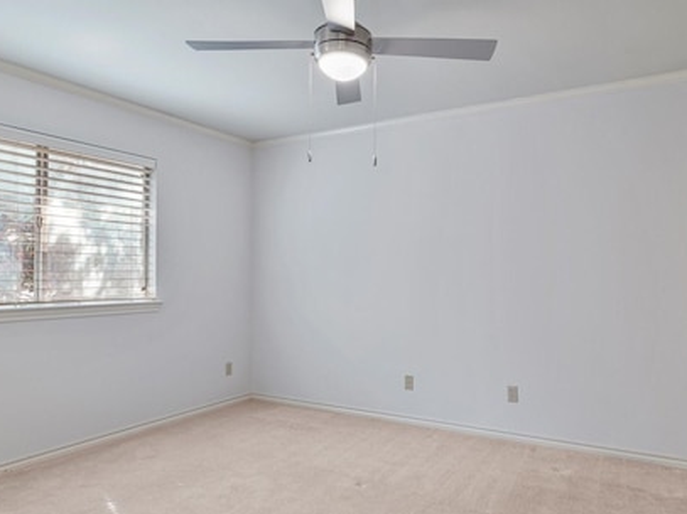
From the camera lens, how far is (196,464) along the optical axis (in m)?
3.24

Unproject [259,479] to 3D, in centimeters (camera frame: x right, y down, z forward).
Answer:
(-49, 131, 298)

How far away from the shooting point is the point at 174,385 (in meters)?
4.25

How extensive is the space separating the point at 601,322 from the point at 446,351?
116 cm

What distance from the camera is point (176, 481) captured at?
9.80ft

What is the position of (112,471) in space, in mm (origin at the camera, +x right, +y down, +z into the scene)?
(-1398, 1311, 3168)

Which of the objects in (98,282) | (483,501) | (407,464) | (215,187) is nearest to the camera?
(483,501)

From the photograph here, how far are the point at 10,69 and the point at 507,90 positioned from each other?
10.3 feet

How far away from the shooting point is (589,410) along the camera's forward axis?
3273 millimetres

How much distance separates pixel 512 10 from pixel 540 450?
9.03 feet

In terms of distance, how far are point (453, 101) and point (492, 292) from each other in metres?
1.44

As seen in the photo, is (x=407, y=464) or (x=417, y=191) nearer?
(x=407, y=464)

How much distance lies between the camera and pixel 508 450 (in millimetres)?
3351

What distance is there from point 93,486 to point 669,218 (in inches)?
150

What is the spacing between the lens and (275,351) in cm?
483

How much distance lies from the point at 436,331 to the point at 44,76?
3210 mm

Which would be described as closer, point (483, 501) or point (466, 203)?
point (483, 501)

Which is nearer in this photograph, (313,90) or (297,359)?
(313,90)

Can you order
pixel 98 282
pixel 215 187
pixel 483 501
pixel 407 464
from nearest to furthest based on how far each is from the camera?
pixel 483 501 < pixel 407 464 < pixel 98 282 < pixel 215 187

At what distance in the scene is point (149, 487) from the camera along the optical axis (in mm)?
2904

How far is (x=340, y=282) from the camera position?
445 centimetres

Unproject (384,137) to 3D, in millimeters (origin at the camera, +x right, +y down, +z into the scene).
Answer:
(353, -1003, 4218)

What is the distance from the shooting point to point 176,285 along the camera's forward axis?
4297mm
